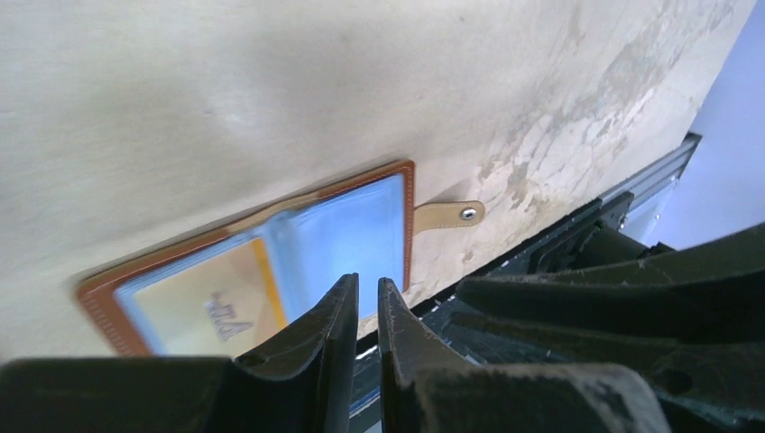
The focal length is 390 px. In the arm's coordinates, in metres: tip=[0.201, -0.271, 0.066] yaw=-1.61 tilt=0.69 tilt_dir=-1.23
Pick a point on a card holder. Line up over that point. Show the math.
Card holder: at (200, 298)
Going straight down, the gripper lands at: (304, 222)
Gap right in the picture ≈ -0.052 m
Gap up in the picture ≈ -0.021 m
Picture right, in the arm's axes = (cos(yaw), sin(yaw)) = (cos(-1.61), sin(-1.61)) = (-0.039, -0.999)
Picture up, in the arm's axes = (-sin(yaw), cos(yaw)) = (0.999, -0.039)
Move = gap right × picture right + gap up × picture up = -0.052 × (-0.039, -0.999) + (-0.021) × (0.999, -0.039) = (-0.019, 0.053) m
Goal = tip + move = (0.201, -0.271) + (-0.019, 0.053) = (0.182, -0.218) m
Length of the move = √((-0.019)² + 0.053²) = 0.056 m
Already lined up (within 0.02 m)? 0.056 ≥ 0.02, so no
